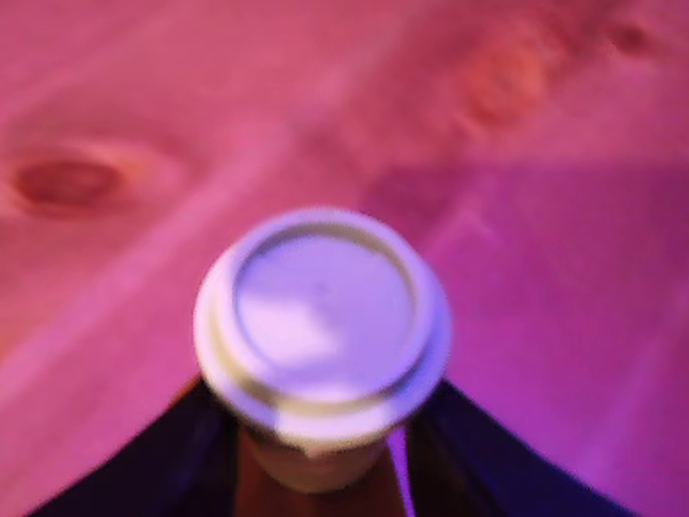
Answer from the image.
the spot at pixel (310,409)-to-spot at pixel (133,379) depth gap = 41 mm
the tabletop at pixel (68,45) depth estimate = 191 mm
estimated depth of the coffee capsule at pixel (321,317) = 111 mm
farther from lens, the spot at pixel (512,464) or the spot at pixel (169,268) = The spot at pixel (169,268)
range the tabletop at pixel (68,45) to the coffee capsule at pixel (321,317) = 119 mm
real distance the spot at pixel (619,227) to the spot at pixel (681,101) = 47 mm
